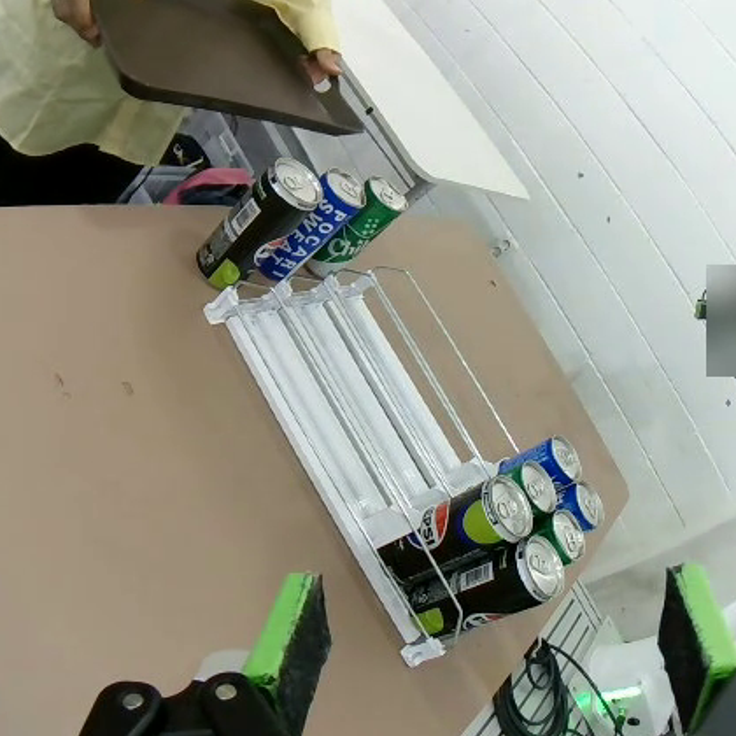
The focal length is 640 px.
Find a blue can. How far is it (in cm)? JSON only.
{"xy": [279, 260], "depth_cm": 60.7}
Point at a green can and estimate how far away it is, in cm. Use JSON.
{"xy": [388, 202], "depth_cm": 64.8}
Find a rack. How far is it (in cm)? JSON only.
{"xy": [372, 444], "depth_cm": 63.6}
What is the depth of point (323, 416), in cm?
60.6
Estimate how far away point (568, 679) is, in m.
0.91
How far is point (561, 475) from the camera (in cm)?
60.9
